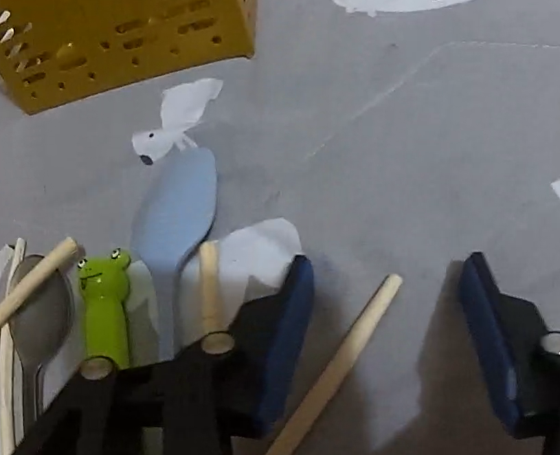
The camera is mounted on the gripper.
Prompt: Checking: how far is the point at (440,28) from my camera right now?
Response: 17.1 centimeters

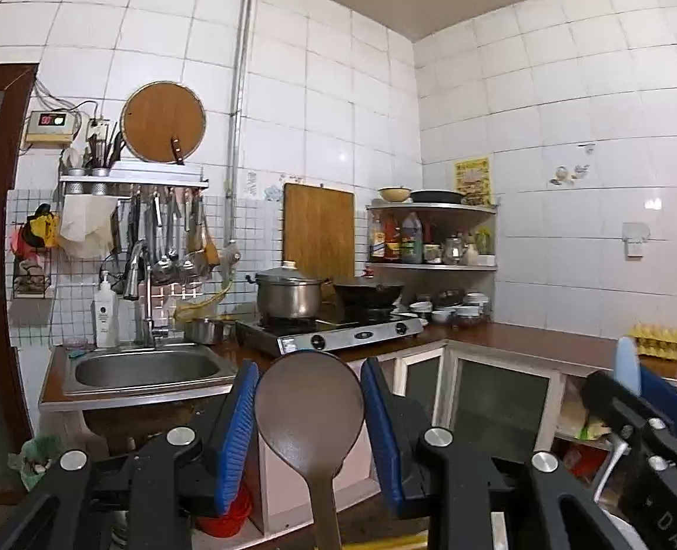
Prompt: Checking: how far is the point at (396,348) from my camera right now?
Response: 138.4 centimeters

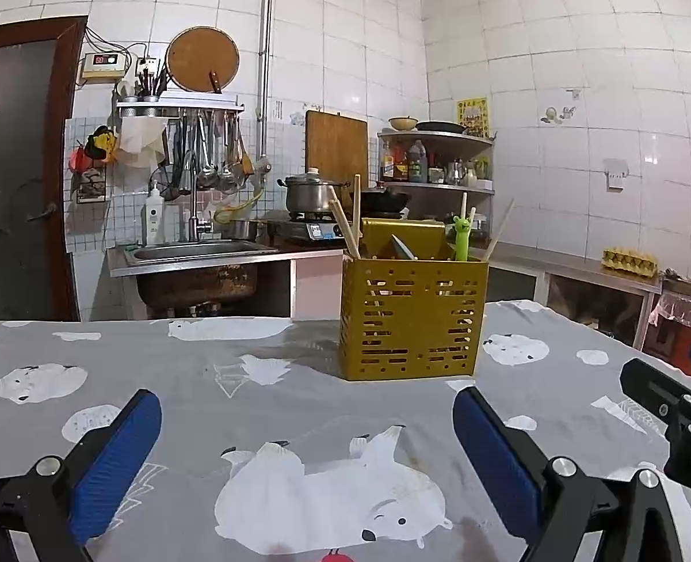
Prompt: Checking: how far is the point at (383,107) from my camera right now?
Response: 211.9 centimeters

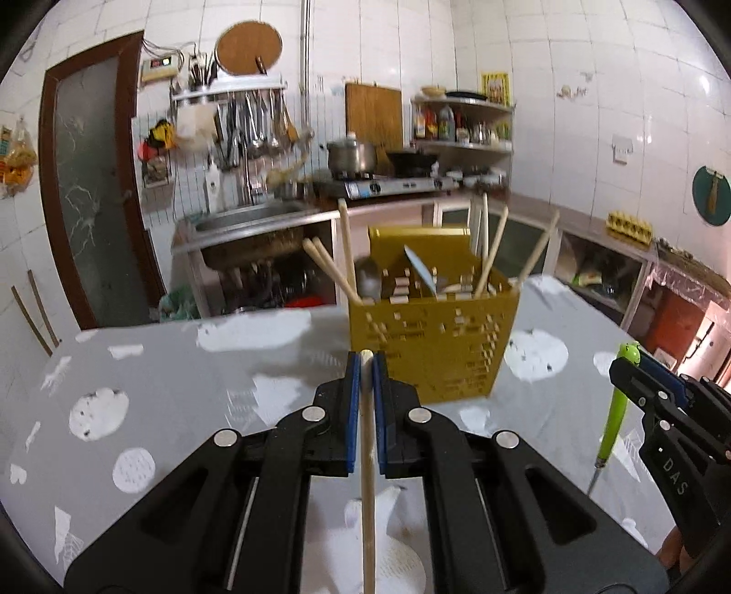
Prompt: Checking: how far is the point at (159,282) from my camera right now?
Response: 123.8 centimeters

